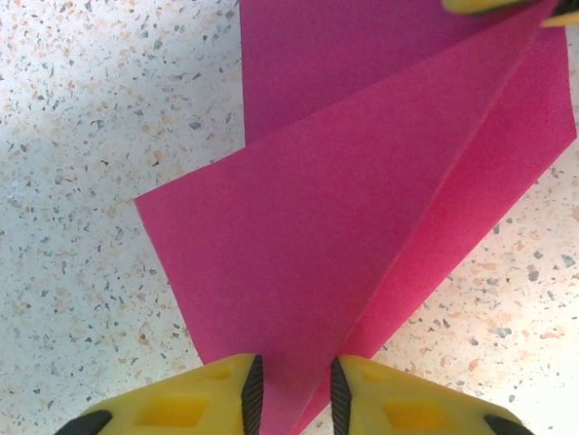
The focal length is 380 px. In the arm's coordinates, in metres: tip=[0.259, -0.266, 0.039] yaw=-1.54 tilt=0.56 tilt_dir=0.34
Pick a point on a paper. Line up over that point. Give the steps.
Paper: pixel (279, 241)
Spot straight below the gripper: (311, 351)
Offset right in the picture ~ -0.010 m
Offset up in the picture ~ 0.033 m
Picture right, in the arm's axes = (cos(yaw), sin(yaw)) = (cos(-1.54), sin(-1.54)) = (0.031, -1.000)
Picture up, in the arm's axes = (-sin(yaw), cos(yaw)) = (1.000, 0.031)
Move = offset right * picture right + offset up * picture up = -0.010 * (0.031, -1.000) + 0.033 * (1.000, 0.031) = (0.033, 0.011) m
Target = tip + move = (0.259, -0.266) + (0.033, 0.011) = (0.292, -0.255) m
Distance to move = sqrt(0.033**2 + 0.011**2) = 0.035 m
Lined up before moving (within 0.02 m)? 0.035 >= 0.02, so no
